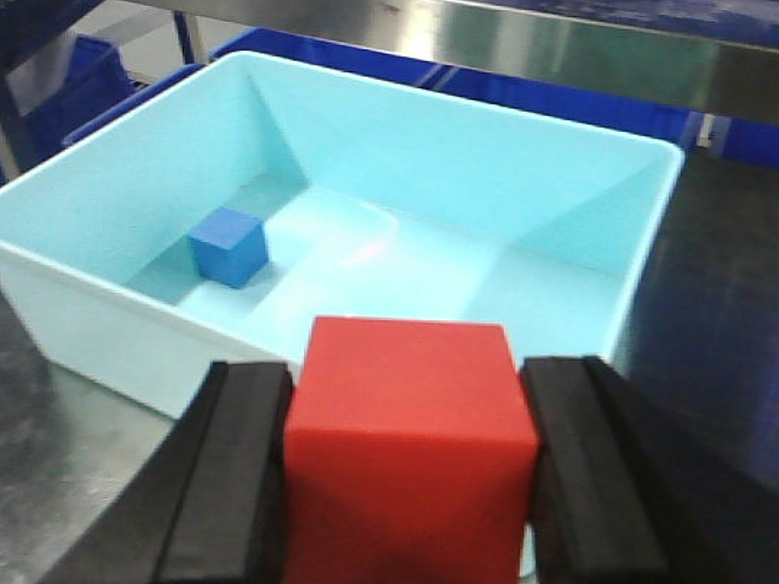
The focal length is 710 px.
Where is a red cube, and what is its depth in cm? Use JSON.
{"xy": [410, 449], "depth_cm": 9.4}
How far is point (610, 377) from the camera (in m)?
0.103
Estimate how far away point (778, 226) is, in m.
0.525
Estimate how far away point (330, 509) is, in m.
0.097
